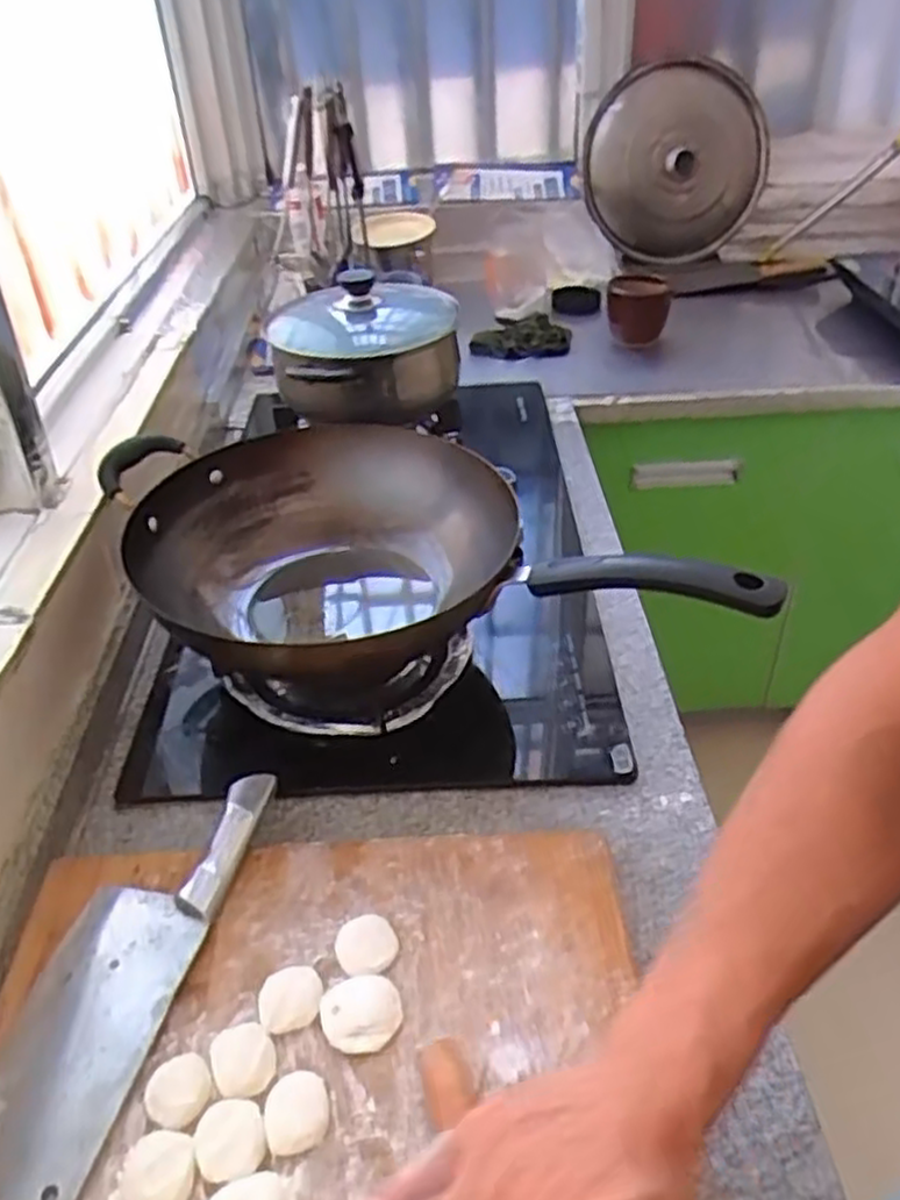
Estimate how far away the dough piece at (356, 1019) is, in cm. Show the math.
Endpoints: (319, 1015), (403, 1015)
Physical size ≈ 5.0 cm
Size in the image = 403 - 319 = 84 px
Focal length ≈ 860 px
Distance from the camera = focal length · physical size / size in the image = 860 · 5.0 / 84 = 51.2 cm
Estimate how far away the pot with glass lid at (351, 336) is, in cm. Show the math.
Endpoints: (266, 344), (458, 344)
Physical size ≈ 22.8 cm
Size in the image = 458 - 266 = 192 px
Distance from the camera = focal length · physical size / size in the image = 860 · 22.8 / 192 = 102.1 cm
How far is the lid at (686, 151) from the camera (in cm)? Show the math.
Endpoints: (675, 59), (675, 265)
Physical size ≈ 36.7 cm
Size in the image = 265 - 59 = 206 px
Distance from the camera = focal length · physical size / size in the image = 860 · 36.7 / 206 = 153.2 cm
